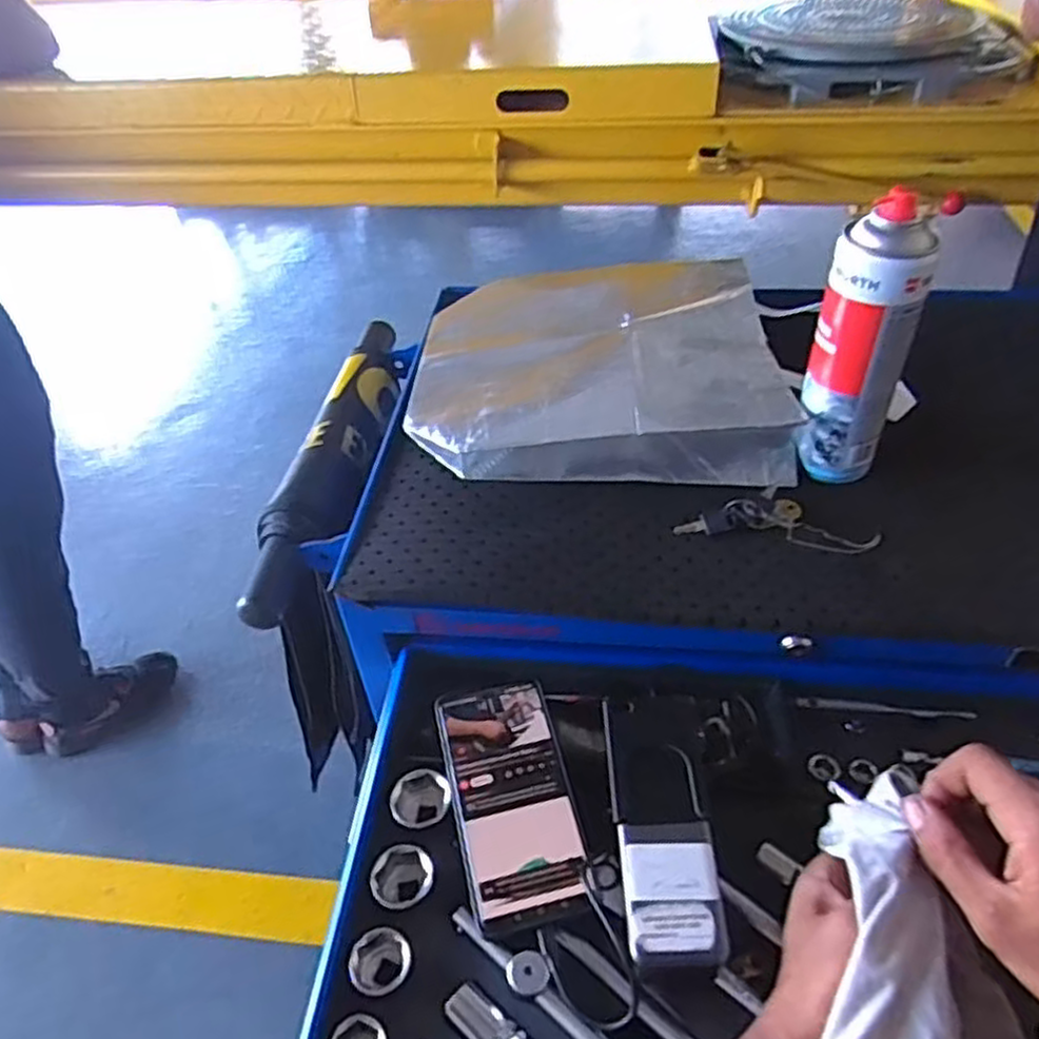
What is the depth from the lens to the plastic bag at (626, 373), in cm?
73.2
